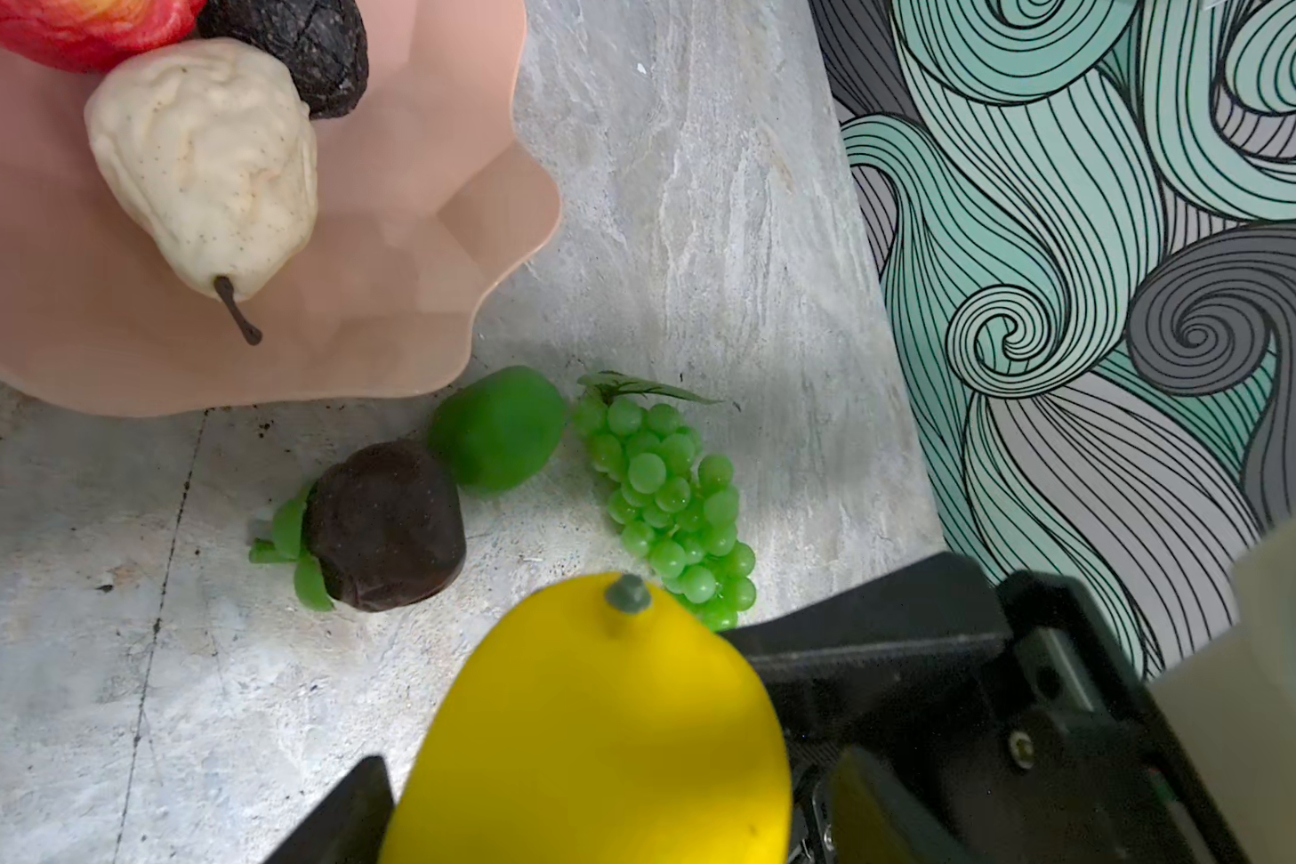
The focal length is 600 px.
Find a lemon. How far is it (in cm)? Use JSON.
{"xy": [591, 818], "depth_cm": 7.4}
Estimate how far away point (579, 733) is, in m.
0.078
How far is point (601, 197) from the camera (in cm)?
38.1
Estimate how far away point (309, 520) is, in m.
0.208
